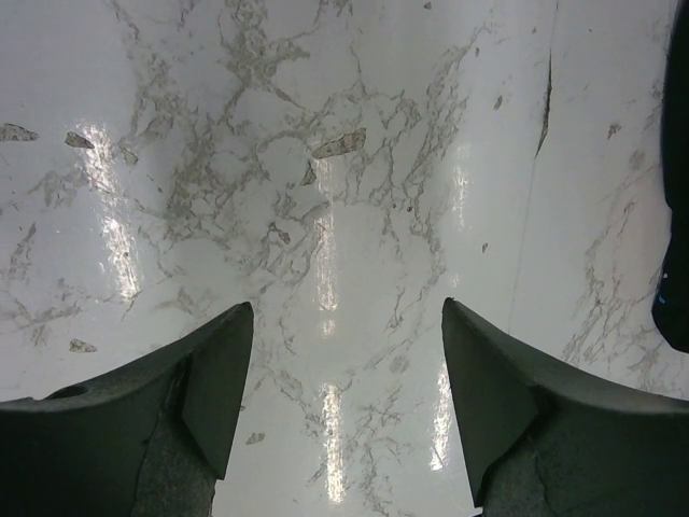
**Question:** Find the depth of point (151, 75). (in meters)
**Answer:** 0.160 meters

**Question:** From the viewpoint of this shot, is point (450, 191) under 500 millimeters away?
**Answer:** yes

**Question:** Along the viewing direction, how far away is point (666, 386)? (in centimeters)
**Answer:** 37.0 centimeters

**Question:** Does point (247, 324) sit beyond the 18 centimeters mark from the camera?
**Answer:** no

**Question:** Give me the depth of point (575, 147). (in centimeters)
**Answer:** 24.0 centimeters

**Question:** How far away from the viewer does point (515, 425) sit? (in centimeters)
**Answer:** 8.4 centimeters

